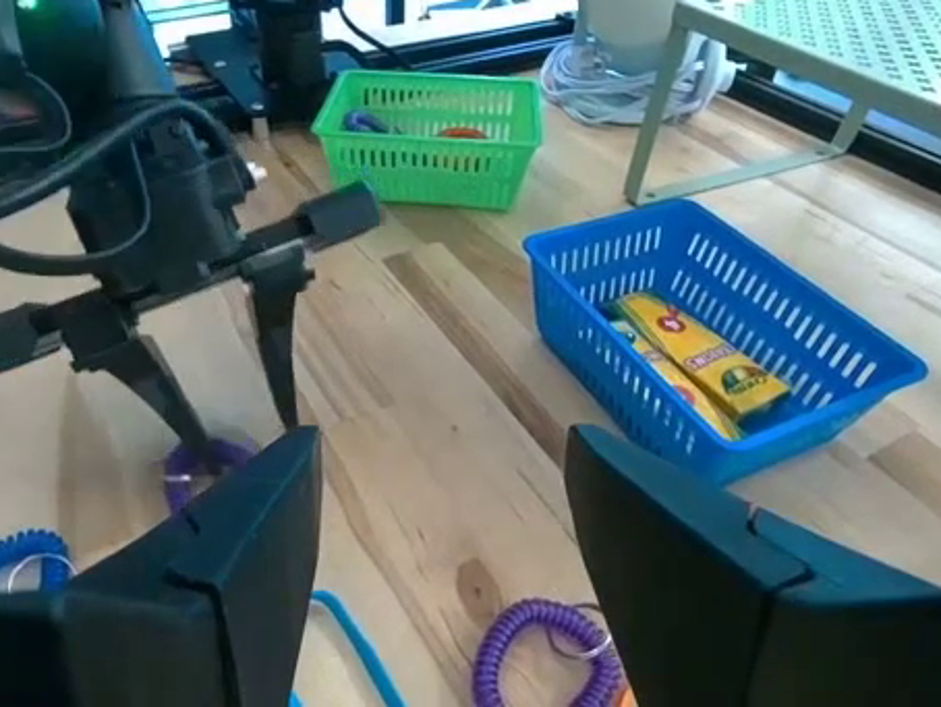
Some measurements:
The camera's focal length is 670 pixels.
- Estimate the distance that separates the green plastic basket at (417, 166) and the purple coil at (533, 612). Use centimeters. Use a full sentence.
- Going straight from the green plastic basket at (417, 166) to the purple coil at (533, 612) covers 30.2cm.
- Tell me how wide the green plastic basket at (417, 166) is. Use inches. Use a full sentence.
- From the image, the width of the green plastic basket at (417, 166) is estimated at 5.8in.
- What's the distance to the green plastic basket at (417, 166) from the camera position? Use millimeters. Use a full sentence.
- The range from the camera to the green plastic basket at (417, 166) is 457mm.
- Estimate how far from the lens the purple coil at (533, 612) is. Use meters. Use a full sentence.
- The camera is separated from the purple coil at (533, 612) by 0.251m.
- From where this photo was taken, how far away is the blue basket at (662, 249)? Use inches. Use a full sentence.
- From the lens, the blue basket at (662, 249) is about 15.2in away.
